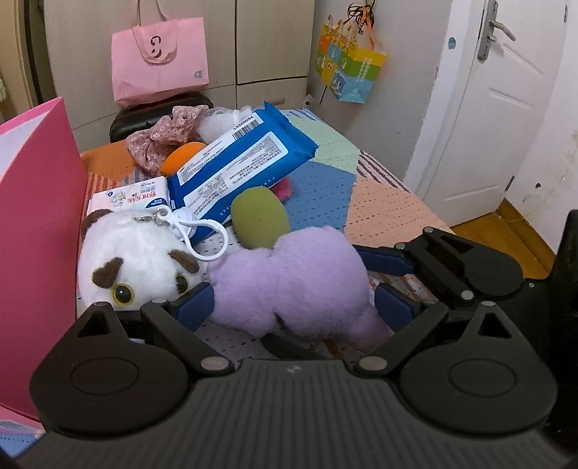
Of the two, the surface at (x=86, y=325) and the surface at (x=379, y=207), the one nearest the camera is the surface at (x=86, y=325).
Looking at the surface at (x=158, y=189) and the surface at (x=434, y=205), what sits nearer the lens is the surface at (x=158, y=189).
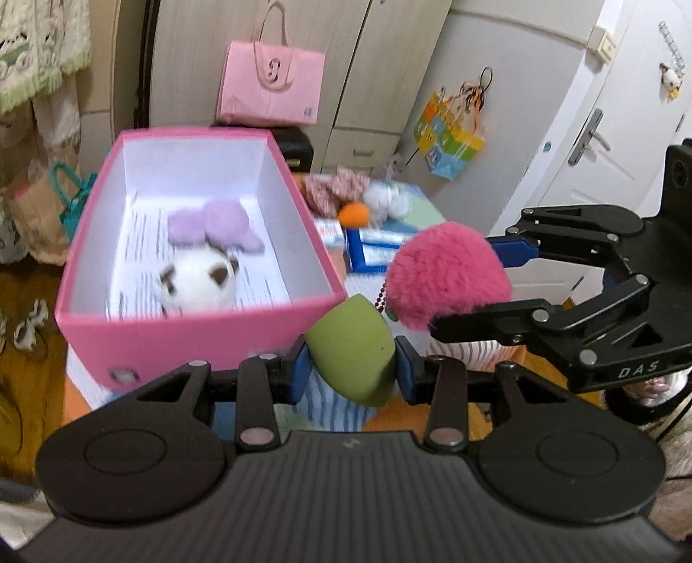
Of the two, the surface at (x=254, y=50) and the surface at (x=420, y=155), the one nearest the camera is the surface at (x=254, y=50).
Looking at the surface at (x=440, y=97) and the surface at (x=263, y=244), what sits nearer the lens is the surface at (x=263, y=244).
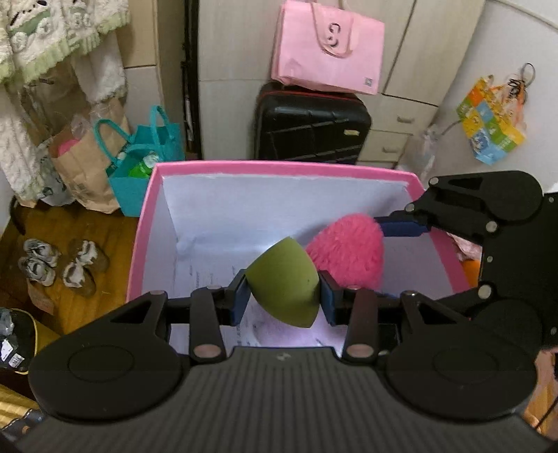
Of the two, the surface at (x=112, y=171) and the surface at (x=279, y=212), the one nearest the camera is the surface at (x=279, y=212).
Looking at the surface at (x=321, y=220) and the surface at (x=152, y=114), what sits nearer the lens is the surface at (x=321, y=220).
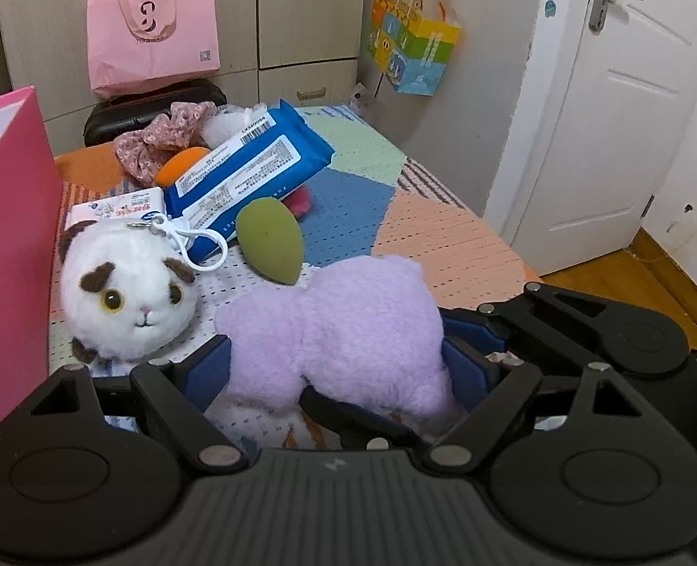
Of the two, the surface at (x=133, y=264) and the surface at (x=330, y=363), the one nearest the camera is the surface at (x=330, y=363).
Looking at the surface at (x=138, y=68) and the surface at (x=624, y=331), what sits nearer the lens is the surface at (x=624, y=331).
